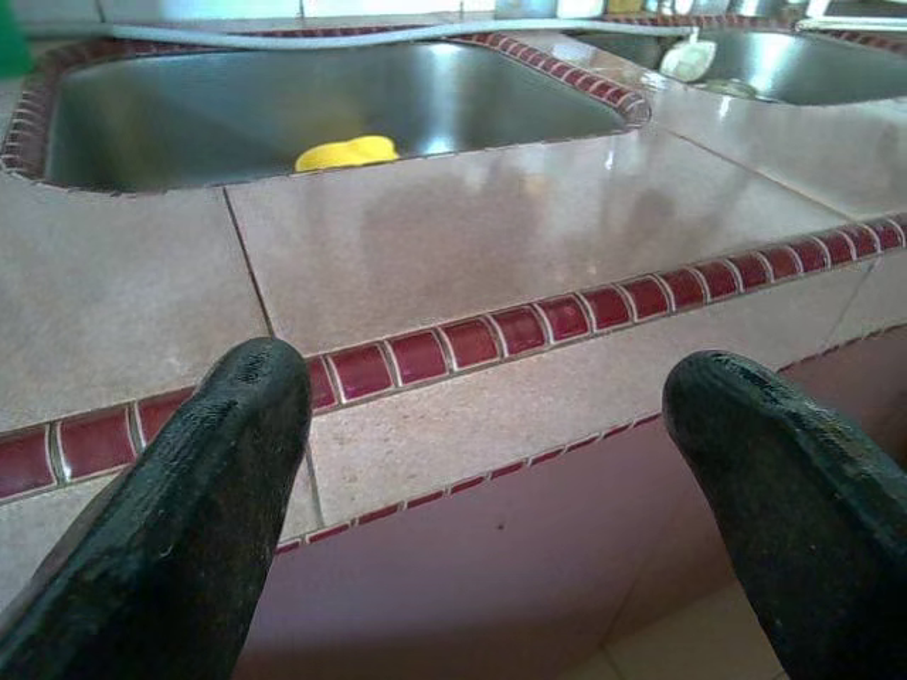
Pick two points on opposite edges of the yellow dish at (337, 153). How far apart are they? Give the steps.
Actual size: about 10.3 cm
Edge pixels: (295, 161), (393, 145)
Apparent size = sqrt((393 - 295)^2 + (161 - 145)^2) = 99 px
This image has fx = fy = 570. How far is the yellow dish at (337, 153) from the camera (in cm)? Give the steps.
Depth = focal length * actual size / apparent size = 570 * 10.3 / 99 = 59.3 cm
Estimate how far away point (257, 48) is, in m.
0.534
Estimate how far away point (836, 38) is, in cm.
73.3
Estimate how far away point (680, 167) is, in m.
0.329
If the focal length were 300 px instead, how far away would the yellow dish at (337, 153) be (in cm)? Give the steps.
Depth = focal length * actual size / apparent size = 300 * 10.3 / 99 = 31.2 cm
